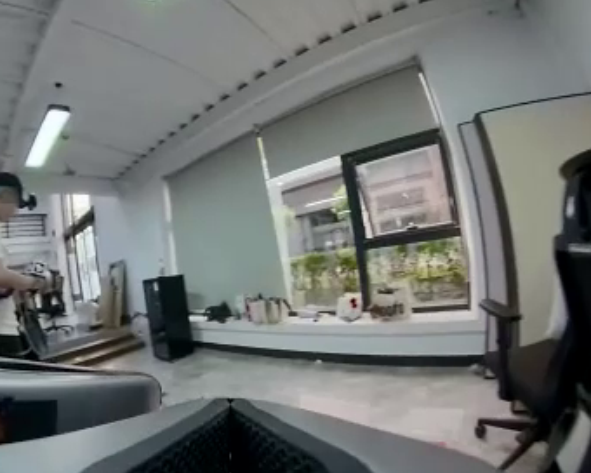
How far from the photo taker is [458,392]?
4.584 feet

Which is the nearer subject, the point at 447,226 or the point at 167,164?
the point at 447,226

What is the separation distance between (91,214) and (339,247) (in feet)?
11.294

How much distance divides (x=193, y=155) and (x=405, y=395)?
2.906 metres

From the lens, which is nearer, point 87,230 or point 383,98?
point 383,98

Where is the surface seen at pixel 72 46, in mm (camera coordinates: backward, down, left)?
(-1152, -1339, 1378)

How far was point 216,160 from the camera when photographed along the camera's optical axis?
2.740 m

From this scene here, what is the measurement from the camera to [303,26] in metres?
1.804

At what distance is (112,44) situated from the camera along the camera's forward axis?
1317 mm

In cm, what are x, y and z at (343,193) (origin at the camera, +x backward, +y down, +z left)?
(-235.2, -37.3, -42.3)

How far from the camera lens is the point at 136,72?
1.659 metres

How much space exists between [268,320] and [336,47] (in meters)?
2.471

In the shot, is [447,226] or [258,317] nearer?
[447,226]

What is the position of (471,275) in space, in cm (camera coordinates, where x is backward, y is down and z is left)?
(-176.9, 25.0, -126.3)

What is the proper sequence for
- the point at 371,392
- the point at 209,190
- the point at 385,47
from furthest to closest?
the point at 209,190 → the point at 385,47 → the point at 371,392

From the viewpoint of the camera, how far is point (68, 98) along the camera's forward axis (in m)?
1.532

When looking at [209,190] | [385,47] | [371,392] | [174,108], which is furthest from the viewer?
[209,190]

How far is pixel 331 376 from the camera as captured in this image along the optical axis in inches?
73.43

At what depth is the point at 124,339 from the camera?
2.607 metres

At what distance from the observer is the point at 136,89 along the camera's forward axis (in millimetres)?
1836

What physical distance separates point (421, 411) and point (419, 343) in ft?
1.943

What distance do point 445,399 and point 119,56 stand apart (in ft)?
10.258

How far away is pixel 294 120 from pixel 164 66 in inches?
48.19
